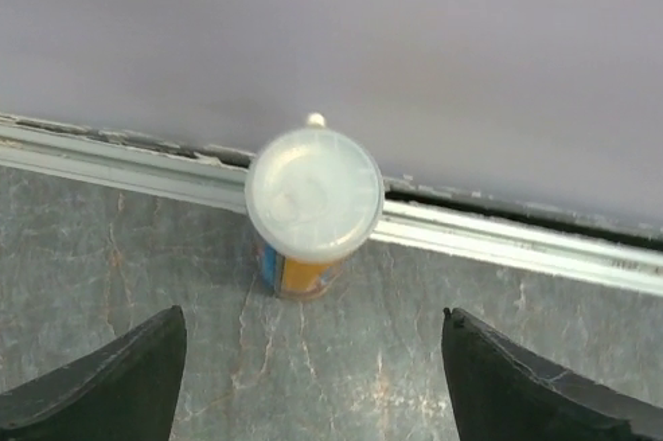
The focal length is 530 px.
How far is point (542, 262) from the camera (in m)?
0.450
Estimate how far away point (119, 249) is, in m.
0.376
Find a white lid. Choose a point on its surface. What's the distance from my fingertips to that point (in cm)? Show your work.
Where the fingertips would meet: pixel (312, 327), depth ~ 14.9 cm
White lid: pixel (314, 184), depth ~ 24.9 cm
Ahead = object depth - fingertip depth = 24.9 - 14.9 = 10.0 cm
Right of the fingertips ~ 0.0 cm
Down from the fingertips ~ -5.6 cm
Total distance = sqrt(ahead**2 + right**2 + down**2) = sqrt(10.0**2 + 0.0**2 + (-5.6)**2) = 11.5 cm
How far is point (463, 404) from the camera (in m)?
0.132
